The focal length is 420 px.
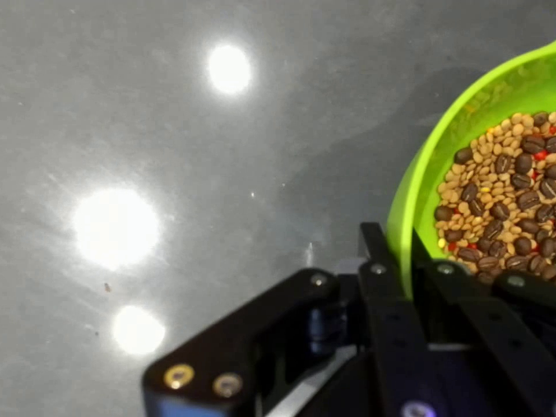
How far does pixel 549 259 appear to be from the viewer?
8.31 inches

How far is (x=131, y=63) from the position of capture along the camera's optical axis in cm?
24.5

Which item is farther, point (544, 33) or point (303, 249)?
point (544, 33)

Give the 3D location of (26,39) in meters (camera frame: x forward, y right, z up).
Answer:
(0.244, -0.136, 0.092)

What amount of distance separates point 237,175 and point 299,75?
0.070 meters

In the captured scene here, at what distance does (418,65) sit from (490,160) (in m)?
0.083

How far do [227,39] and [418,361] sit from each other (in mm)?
219

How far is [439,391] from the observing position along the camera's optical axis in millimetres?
71

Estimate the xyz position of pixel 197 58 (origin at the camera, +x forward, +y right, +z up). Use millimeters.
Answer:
(247, -46, 86)

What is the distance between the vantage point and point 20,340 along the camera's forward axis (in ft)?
0.731

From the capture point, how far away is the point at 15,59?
0.794 feet

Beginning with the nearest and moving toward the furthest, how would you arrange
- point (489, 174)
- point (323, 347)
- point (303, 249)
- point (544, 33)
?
point (323, 347) < point (489, 174) < point (303, 249) < point (544, 33)

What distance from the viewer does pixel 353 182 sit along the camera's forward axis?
0.242 metres

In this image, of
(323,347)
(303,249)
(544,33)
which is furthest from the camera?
(544,33)

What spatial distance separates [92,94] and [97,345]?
0.133m

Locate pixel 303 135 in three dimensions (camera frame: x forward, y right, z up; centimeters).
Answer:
(24.4, 1.5, 4.2)

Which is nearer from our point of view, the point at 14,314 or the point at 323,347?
the point at 323,347

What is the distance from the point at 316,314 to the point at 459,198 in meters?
0.128

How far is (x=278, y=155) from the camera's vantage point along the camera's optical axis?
0.794ft

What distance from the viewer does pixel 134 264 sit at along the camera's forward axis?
23.0 centimetres

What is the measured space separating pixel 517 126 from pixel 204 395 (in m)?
0.194

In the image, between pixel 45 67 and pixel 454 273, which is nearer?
pixel 454 273

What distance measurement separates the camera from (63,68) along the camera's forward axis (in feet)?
0.796
